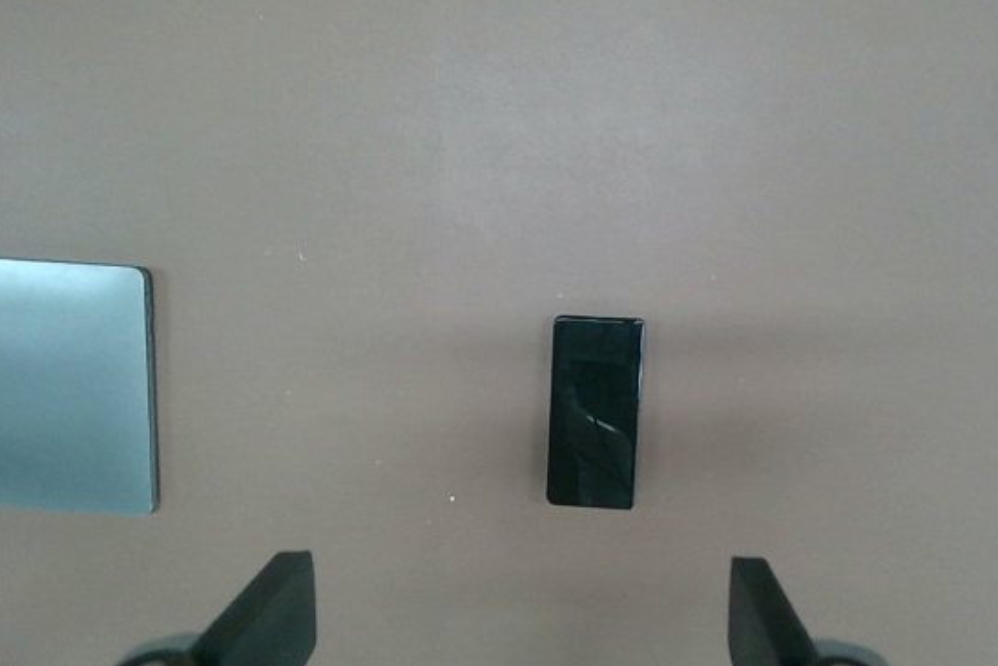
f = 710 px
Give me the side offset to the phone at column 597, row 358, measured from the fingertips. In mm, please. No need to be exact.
right 32 millimetres
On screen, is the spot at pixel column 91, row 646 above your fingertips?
no
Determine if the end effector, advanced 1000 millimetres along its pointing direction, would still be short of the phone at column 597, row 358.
no
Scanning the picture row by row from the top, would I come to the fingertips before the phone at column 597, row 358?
no
